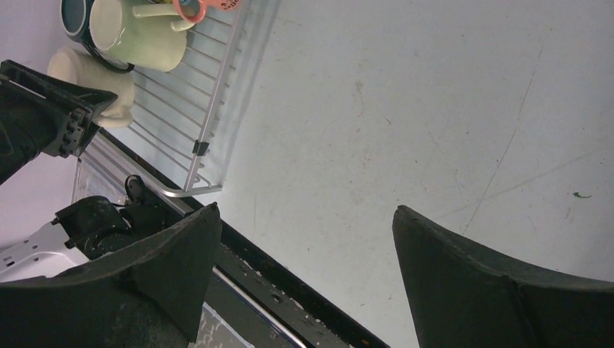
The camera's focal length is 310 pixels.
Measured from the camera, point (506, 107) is 0.296 meters away.
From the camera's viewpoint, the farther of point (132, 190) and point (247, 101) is point (132, 190).
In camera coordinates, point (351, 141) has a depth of 0.378 meters.
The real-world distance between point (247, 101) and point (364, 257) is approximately 0.270 meters.
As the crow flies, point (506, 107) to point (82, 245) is 0.552 meters.
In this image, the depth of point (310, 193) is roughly 0.413 meters.
